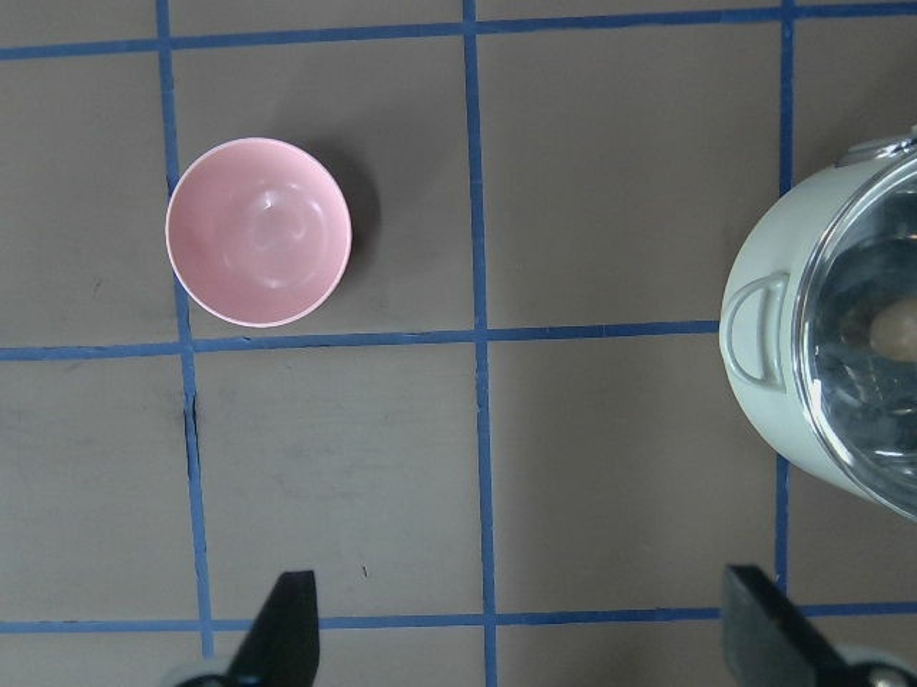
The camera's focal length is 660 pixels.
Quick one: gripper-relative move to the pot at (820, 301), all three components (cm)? right by 19.9 cm, then up by 5.9 cm, then forward by 23.7 cm
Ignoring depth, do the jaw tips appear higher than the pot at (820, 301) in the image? no
